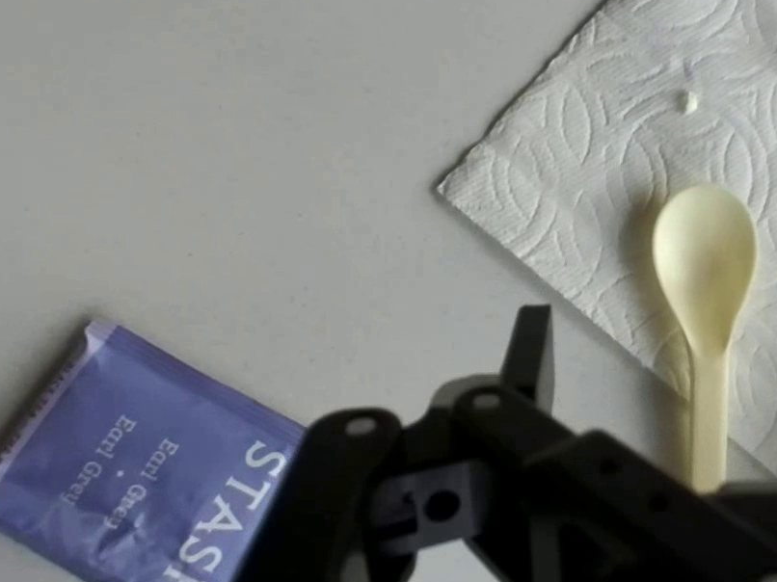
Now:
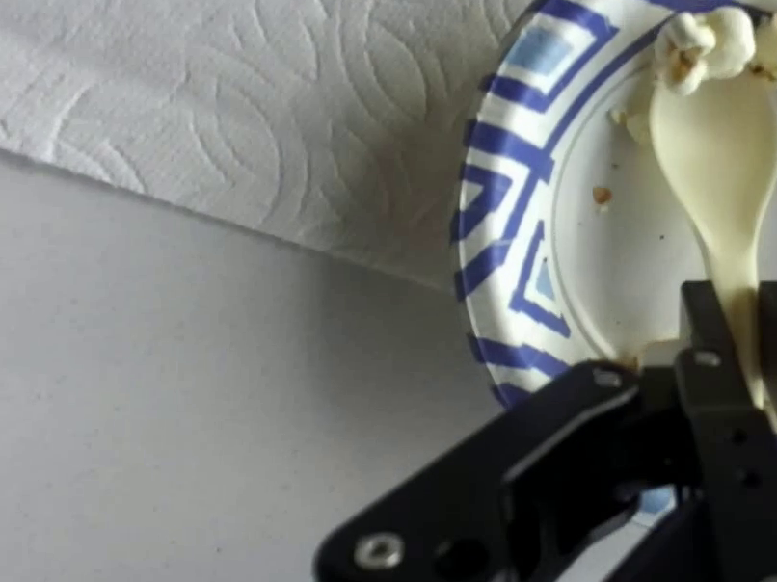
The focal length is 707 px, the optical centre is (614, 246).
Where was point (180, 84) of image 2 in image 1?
[737, 339]
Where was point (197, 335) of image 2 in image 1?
hidden
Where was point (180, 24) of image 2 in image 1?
[752, 303]
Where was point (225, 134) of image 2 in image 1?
[751, 381]
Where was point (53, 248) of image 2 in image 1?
[626, 423]
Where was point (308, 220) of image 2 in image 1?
out of view
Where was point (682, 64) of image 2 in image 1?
out of view
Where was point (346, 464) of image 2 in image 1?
out of view
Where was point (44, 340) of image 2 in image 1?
hidden
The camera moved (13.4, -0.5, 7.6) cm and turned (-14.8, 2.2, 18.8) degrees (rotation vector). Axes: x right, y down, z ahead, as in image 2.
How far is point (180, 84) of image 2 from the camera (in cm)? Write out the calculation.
In image 1: (737, 339)
Lens distortion: small
Without the rotation = (737, 339) rotated by (14.8, -2.2, -18.8) degrees = (704, 118)
Shift in x = 704 − 180 = 524 px
Pixels from centre = 704 − 614 = 90 px
Depth = (focal length × move right − pixels from centre × move ahead) / shift = (707 × 13.4 − 90 × 7.6) / 524 = (9473.8 − 684) / 524 = 8789.8 / 524 = 16.8 cm
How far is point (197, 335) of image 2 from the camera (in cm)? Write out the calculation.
In image 1: hidden, so can't triangulate
Depth by eye ≈ 17.3 cm
